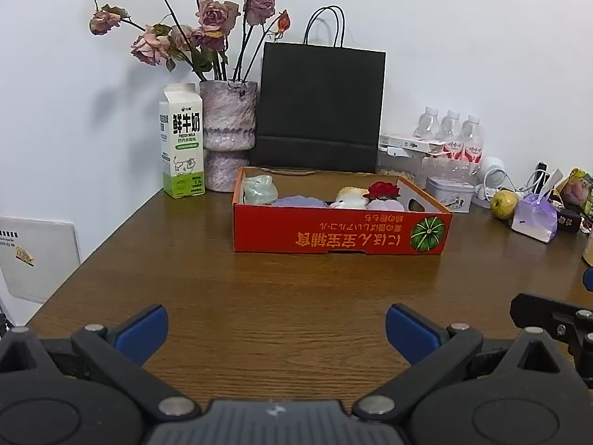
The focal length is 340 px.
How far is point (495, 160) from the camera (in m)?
0.756
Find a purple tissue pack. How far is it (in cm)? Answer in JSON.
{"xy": [534, 219], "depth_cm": 58.7}
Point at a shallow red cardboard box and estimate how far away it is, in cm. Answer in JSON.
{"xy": [341, 233], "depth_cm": 48.0}
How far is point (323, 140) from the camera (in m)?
0.701
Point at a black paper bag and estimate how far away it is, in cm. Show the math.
Pixel: (320, 110)
Edges: (258, 103), (381, 113)
Apparent size = √((381 - 258)² + (113 - 103)²) = 123 px
Real size ≈ 25.8 cm
Depth = focal length × real size / apparent size = 340 × 25.8 / 123 = 71.3 cm
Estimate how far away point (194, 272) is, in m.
0.427
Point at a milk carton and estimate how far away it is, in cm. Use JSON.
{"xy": [181, 142], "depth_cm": 66.1}
